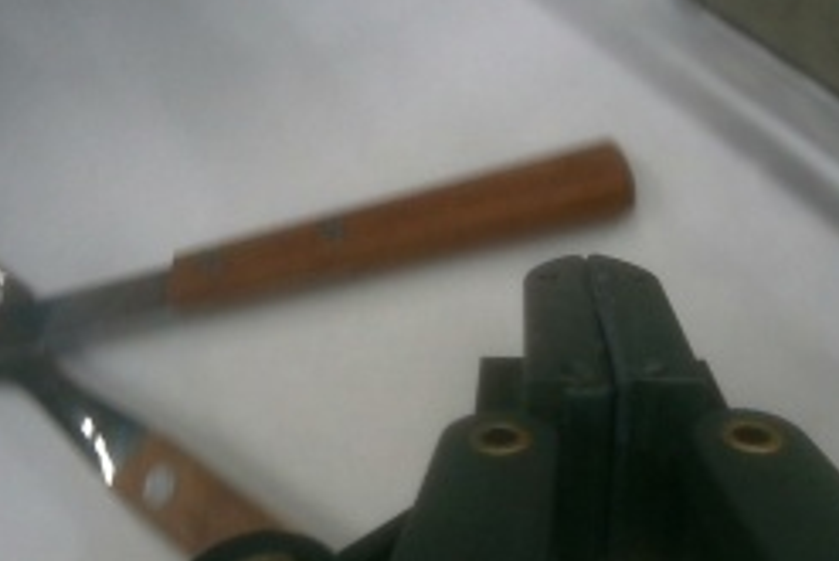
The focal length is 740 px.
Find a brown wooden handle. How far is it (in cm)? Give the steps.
Pixel: (565, 188)
Edge pixels: (172, 288), (630, 174)
Size in the image = √((630 - 172)² + (288 - 174)²) = 472 px
Physical size ≈ 9.5 cm
Distance = focal length · physical size / size in the image = 740 · 9.5 / 472 = 14.9 cm
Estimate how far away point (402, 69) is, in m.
0.182
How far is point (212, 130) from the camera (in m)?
0.185
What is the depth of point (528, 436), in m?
0.069
